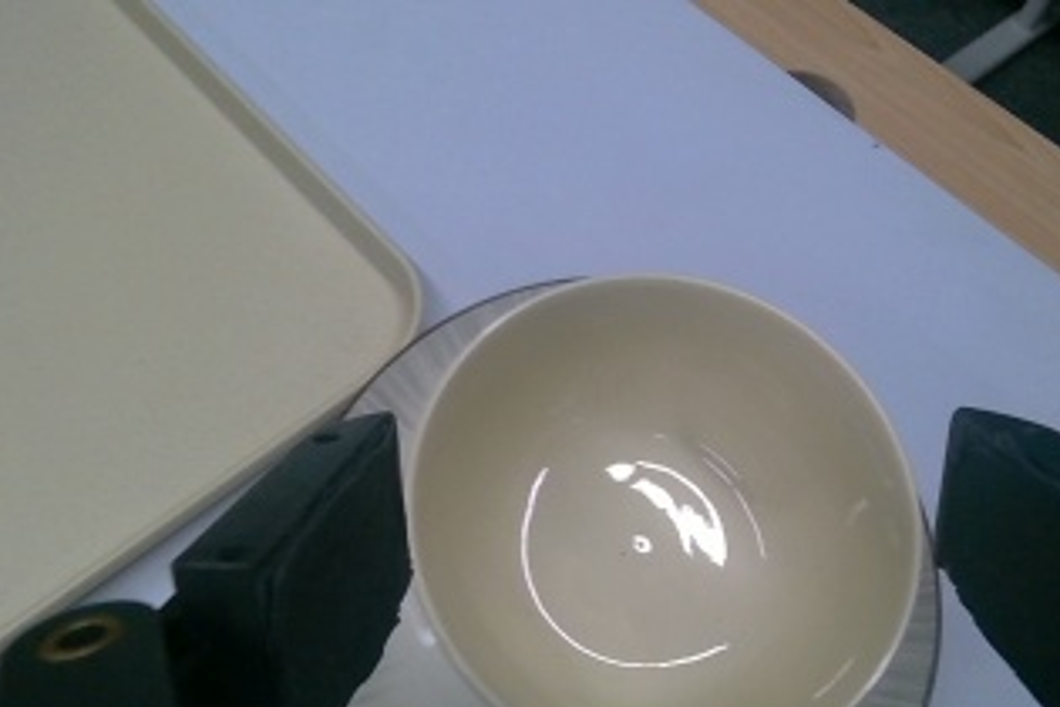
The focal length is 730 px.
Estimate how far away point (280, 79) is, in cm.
31.1
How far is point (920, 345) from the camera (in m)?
0.28
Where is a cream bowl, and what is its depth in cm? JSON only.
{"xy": [667, 533], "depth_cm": 22.3}
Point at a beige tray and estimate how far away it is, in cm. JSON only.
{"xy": [156, 308], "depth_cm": 25.4}
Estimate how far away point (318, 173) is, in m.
0.28
